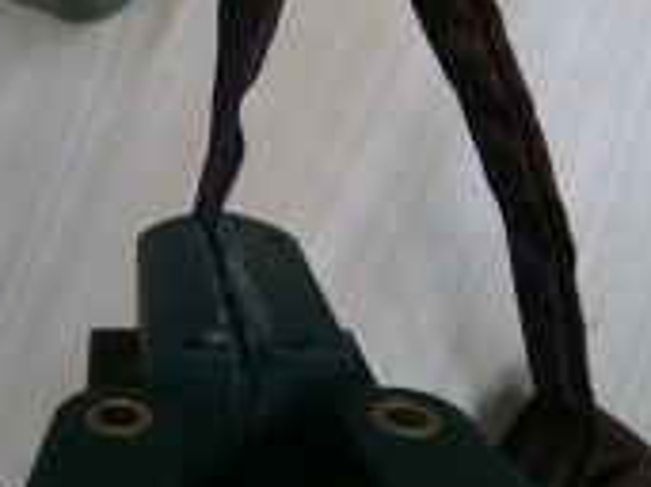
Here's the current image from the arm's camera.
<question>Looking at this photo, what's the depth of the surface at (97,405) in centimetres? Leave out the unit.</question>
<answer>7.4</answer>
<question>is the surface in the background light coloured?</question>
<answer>yes, it's a pale surface with faint streaks.</answer>
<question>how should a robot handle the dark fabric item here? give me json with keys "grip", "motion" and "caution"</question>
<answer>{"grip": "pinch the strip firmly between the jaws", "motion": "lift slowly and let the loose part hang", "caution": "avoid yanking it or letting it twist and snag"}</answer>
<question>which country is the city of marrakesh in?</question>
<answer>marrakesh is in morocco.</answer>
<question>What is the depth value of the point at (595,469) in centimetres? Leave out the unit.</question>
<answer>22.7</answer>
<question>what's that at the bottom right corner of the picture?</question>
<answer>a piece of dark maroon fabric</answer>
